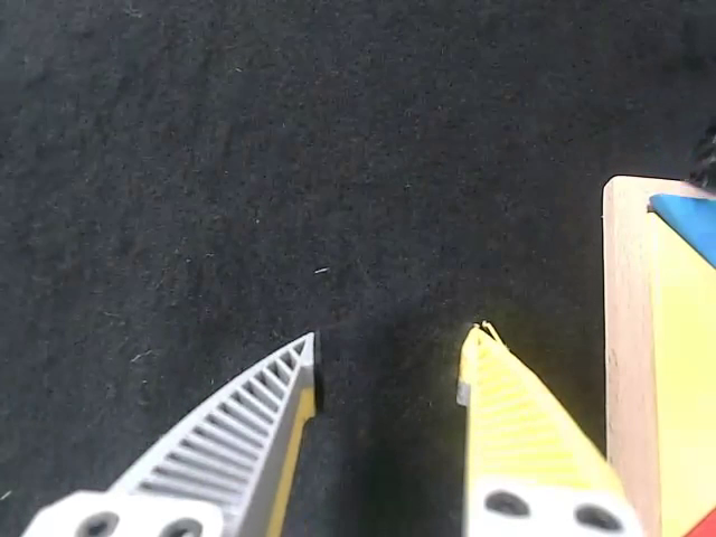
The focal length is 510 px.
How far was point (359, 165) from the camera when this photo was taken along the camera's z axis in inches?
6.88

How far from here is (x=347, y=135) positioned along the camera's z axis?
179 millimetres

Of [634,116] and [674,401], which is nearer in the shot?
[674,401]

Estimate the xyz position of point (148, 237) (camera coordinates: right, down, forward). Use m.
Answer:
(-0.065, -0.008, 0.169)

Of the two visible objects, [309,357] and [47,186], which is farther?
[47,186]

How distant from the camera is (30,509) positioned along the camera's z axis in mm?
142

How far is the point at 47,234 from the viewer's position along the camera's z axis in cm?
17.1

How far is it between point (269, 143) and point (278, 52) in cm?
4.0

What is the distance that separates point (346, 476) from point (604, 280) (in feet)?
0.32

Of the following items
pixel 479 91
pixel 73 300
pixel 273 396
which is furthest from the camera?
pixel 479 91

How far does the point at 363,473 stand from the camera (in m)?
0.14

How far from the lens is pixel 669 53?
186mm

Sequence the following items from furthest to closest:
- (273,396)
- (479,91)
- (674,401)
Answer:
(479,91), (674,401), (273,396)

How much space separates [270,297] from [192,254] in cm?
3.0

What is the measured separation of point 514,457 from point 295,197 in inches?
4.35

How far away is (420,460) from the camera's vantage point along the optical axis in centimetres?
14.2

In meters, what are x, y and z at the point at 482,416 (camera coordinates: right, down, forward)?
(0.027, 0.030, 0.100)

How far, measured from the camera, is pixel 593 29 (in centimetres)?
19.1

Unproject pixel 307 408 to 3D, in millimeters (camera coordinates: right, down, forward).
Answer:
(-9, 33, 113)

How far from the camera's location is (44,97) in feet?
0.63

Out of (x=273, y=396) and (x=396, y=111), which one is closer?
(x=273, y=396)

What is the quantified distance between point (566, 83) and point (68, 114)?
18.1 centimetres
